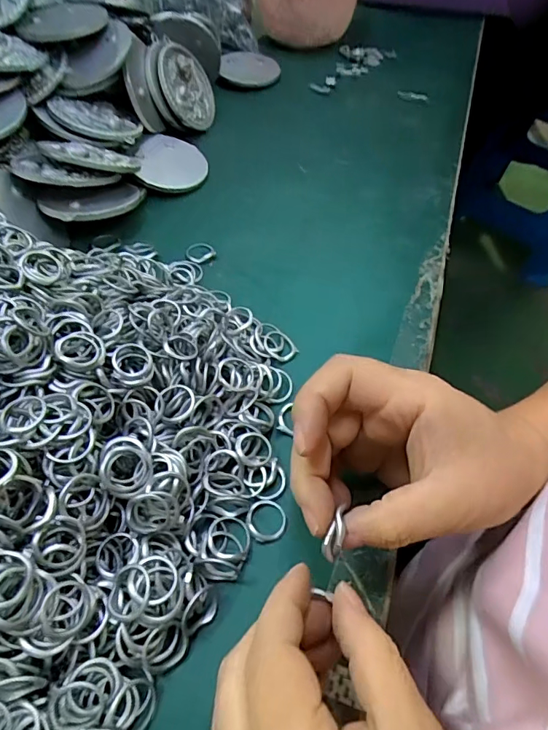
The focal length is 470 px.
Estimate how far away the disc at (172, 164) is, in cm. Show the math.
Edge pixels: (136, 172), (208, 172)
True size ~ 6.3 cm
Size in pixels = 208 - 136 = 72 px
Depth = focal length * true size / size in pixels = 470 * 6.3 / 72 = 41.1 cm
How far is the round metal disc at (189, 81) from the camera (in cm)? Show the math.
Edge pixels: (167, 41), (204, 132)
True size ~ 9.2 cm
Size in pixels = sqrt((204 - 167)**2 + (132 - 41)**2) = 98 px
Depth = focal length * true size / size in pixels = 470 * 9.2 / 98 = 44.1 cm
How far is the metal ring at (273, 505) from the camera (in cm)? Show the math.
Edge pixels: (266, 499), (266, 543)
True size ~ 2.2 cm
Size in pixels = 543 - 499 = 44 px
Depth = focal length * true size / size in pixels = 470 * 2.2 / 44 = 23.5 cm
